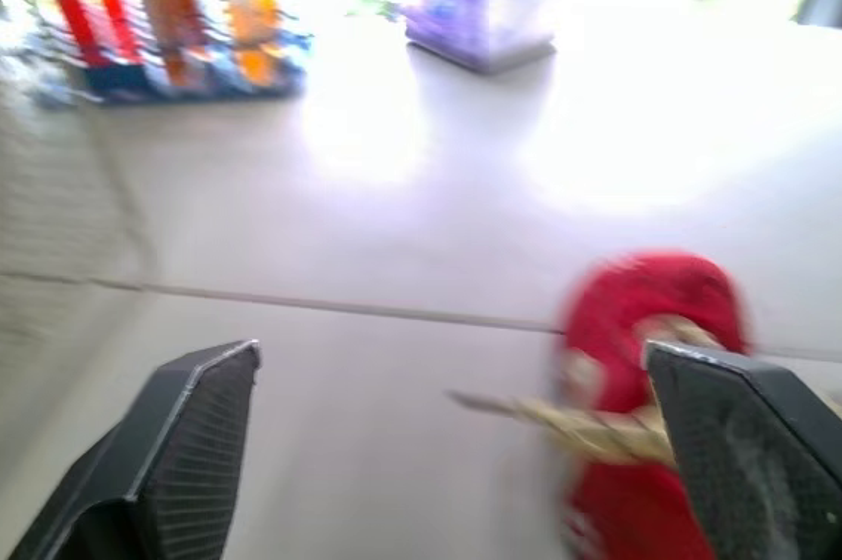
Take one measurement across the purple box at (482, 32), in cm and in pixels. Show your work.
Real span ≈ 13.4 cm
Edges: (405, 32), (553, 32)
Span in pixels = 553 - 405 = 148 px
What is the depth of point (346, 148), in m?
0.42
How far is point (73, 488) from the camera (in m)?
0.06
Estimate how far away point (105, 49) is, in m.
0.45
